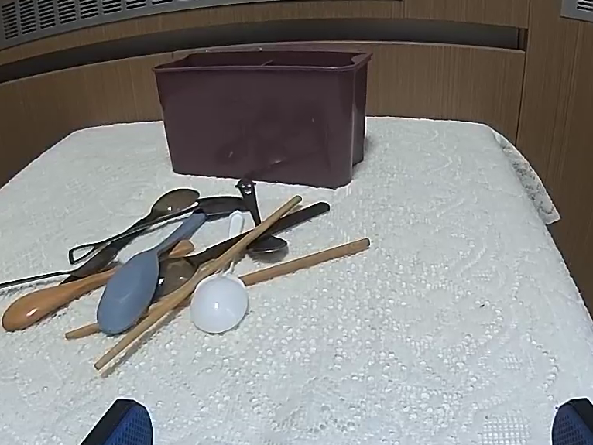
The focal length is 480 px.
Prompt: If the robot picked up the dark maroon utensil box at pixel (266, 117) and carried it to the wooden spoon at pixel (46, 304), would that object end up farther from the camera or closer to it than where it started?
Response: closer

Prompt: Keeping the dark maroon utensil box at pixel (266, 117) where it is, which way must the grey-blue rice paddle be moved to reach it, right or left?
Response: right

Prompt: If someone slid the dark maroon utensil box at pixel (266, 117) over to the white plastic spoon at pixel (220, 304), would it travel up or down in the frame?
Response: down

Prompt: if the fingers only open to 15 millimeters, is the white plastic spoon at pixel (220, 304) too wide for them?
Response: yes

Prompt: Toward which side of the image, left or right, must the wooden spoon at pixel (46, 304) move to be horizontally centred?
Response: right

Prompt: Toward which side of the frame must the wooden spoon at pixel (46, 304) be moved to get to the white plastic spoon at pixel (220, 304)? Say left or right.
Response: right

